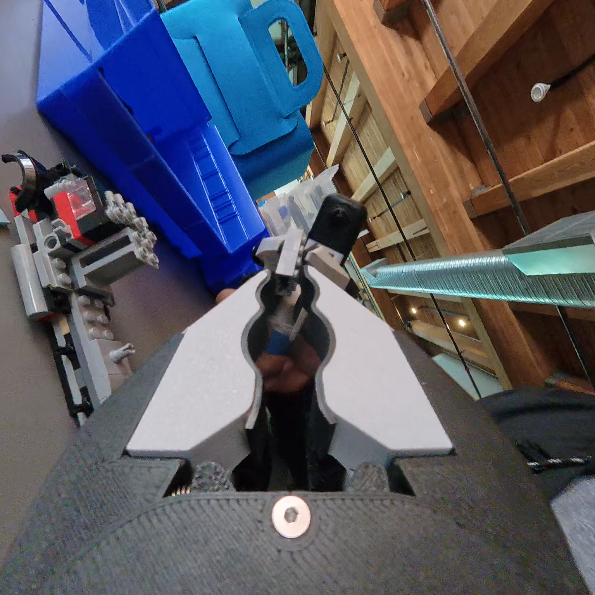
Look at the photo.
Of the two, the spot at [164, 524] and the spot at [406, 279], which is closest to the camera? The spot at [164, 524]
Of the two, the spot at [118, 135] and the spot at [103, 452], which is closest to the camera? The spot at [103, 452]
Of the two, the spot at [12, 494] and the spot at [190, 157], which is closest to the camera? The spot at [12, 494]
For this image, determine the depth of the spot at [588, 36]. ~2.215 m
